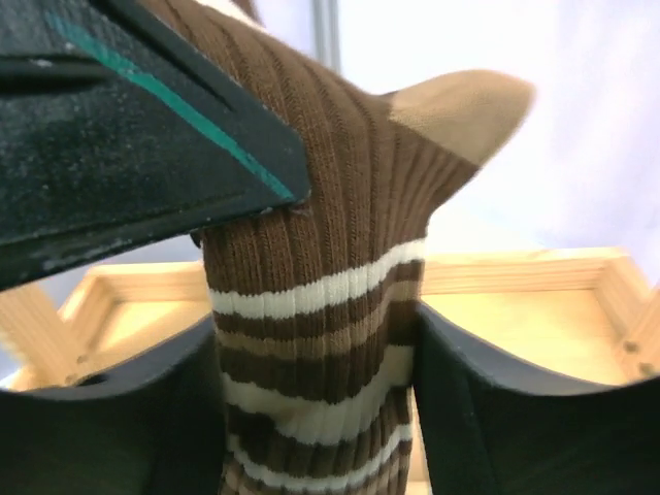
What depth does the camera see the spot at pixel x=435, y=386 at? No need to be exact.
Around 4 in
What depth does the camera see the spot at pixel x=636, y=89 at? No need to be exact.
Around 15 in
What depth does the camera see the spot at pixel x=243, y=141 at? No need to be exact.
Around 3 in
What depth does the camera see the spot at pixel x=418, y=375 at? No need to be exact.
Around 4 in
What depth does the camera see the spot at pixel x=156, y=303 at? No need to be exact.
Around 18 in
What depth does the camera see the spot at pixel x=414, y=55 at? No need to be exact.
Around 20 in
